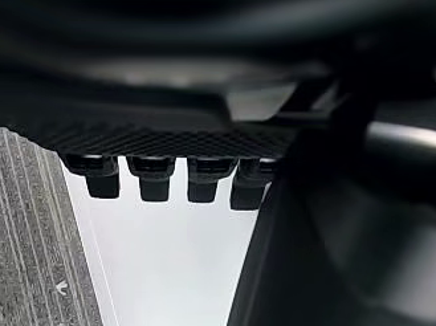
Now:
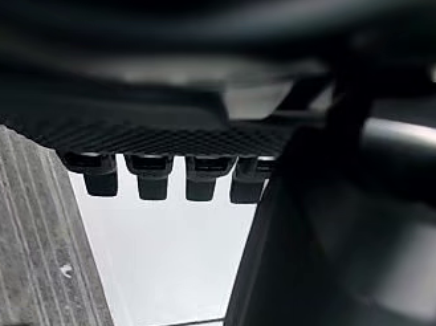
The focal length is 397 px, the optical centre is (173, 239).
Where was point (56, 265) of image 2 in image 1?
[51, 282]
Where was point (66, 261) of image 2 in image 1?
[62, 278]
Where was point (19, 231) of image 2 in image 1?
[16, 247]
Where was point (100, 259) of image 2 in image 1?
[95, 277]
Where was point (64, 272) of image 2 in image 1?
[59, 289]
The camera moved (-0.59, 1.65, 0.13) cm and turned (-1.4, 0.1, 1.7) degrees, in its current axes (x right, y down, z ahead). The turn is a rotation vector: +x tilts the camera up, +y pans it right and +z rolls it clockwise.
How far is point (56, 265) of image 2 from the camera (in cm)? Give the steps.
Same point in image 1: (51, 282)
Lens distortion: small
With the camera's turn undone = (51, 282) rotated by (1.4, -0.1, -1.7) degrees = (52, 276)
Parallax in y = 276 - 265 = 11 px
Pixels from centre = 276 - 239 = 37 px
Depth = (focal length * move down - pixels from centre * move ahead) / parallax = (397 * 1.65 - 37 * 0.13) / 11 = (655.05 - 4.81) / 11 = 650.24 / 11 = 59.1 cm
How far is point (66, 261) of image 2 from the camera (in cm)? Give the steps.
Same point in image 1: (62, 278)
Lens distortion: small
With the camera's turn undone = (62, 278) rotated by (1.4, -0.1, -1.7) degrees = (63, 272)
Parallax in y = 272 - 261 = 11 px
Pixels from centre = 272 - 239 = 33 px
Depth = (focal length * move down - pixels from centre * move ahead) / parallax = (397 * 1.65 - 33 * 0.13) / 11 = (655.05 - 4.29) / 11 = 650.76 / 11 = 59.2 cm
